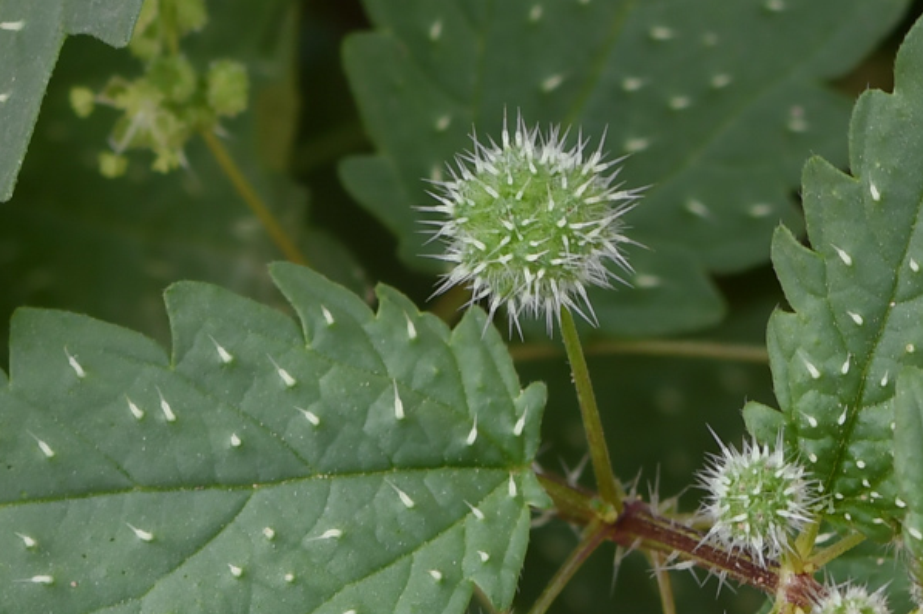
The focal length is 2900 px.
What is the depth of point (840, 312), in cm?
13.8
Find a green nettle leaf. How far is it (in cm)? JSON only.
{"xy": [141, 492], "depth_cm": 14.0}
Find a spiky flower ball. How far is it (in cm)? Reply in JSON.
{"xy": [531, 222], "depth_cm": 13.8}
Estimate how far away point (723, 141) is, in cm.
16.9
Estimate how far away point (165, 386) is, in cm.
14.0
